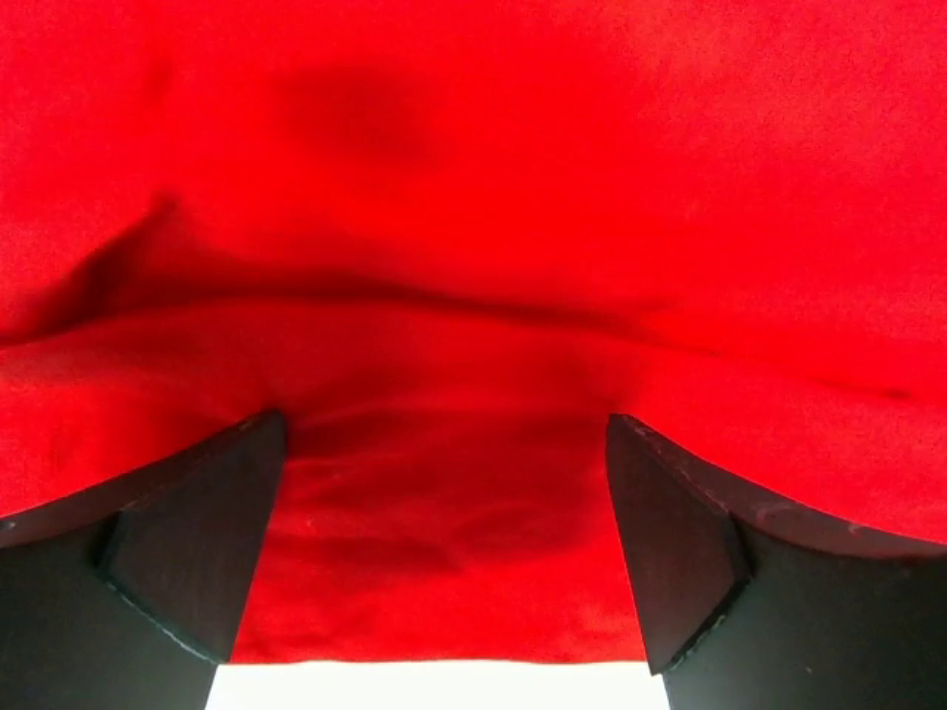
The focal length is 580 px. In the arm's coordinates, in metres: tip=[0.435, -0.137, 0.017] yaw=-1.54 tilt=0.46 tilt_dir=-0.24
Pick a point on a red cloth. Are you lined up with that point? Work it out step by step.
Red cloth: at (449, 232)
Going straight down, the gripper lands at: (441, 425)
Error right in the image ≈ 0.002 m
Error up in the image ≈ 0.051 m
Image right, in the arm's axes = (cos(yaw), sin(yaw)) = (cos(-1.54), sin(-1.54)) = (0.031, -1.000)
Image up, in the arm's axes = (-sin(yaw), cos(yaw)) = (1.000, 0.031)
Move = error right * image right + error up * image up = 0.002 * (0.031, -1.000) + 0.051 * (1.000, 0.031) = (0.051, 0.000) m
Goal = tip + move = (0.435, -0.137) + (0.051, 0.000) = (0.486, -0.137) m
Distance to move = sqrt(0.051^2 + 0.000^2) = 0.051 m
Lined up (within 0.02 m)? 0.051 >= 0.02, so no
